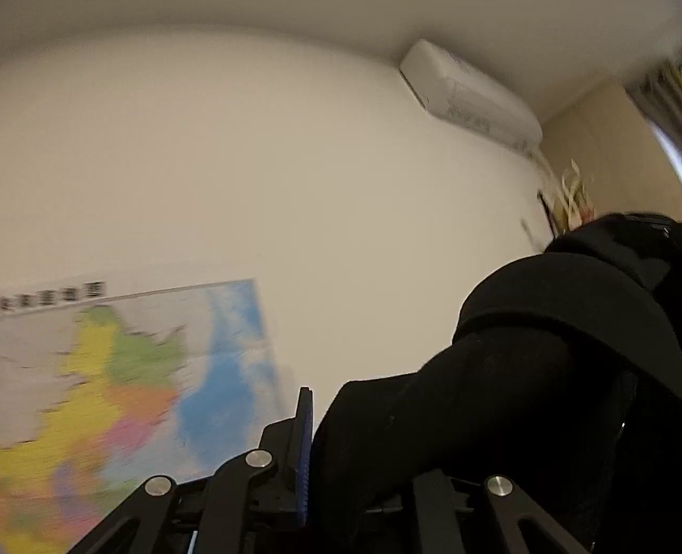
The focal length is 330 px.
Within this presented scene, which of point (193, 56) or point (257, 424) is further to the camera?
point (193, 56)

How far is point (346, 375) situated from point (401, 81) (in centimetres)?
126.2

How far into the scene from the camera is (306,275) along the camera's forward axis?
0.63 metres

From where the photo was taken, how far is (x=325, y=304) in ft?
2.04

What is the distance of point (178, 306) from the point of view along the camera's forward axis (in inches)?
19.12

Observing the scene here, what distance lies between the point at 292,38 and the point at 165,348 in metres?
1.21

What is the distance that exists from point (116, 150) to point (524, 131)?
1.85 meters

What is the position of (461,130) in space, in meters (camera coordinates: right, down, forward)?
(0.537, -0.664, 1.282)

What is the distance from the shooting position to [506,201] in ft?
3.94

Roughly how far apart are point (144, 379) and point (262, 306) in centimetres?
24.1

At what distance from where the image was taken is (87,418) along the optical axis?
1.122 ft

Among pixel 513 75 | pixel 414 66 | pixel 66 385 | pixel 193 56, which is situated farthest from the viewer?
pixel 513 75

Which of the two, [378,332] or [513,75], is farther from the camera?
[513,75]

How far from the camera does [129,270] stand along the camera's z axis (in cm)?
47.0

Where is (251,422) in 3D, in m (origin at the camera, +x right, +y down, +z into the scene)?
(-0.140, 0.227, 0.459)

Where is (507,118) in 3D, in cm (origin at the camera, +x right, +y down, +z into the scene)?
(84.9, -83.4, 136.5)

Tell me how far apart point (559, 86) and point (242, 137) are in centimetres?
199.4

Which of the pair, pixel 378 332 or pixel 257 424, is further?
pixel 378 332

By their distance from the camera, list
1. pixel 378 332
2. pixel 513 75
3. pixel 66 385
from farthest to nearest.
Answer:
1. pixel 513 75
2. pixel 378 332
3. pixel 66 385

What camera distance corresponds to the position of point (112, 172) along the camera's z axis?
0.52m

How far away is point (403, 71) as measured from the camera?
1264 mm

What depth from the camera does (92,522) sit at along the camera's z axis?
10.67 inches

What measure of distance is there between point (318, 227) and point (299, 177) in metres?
0.14
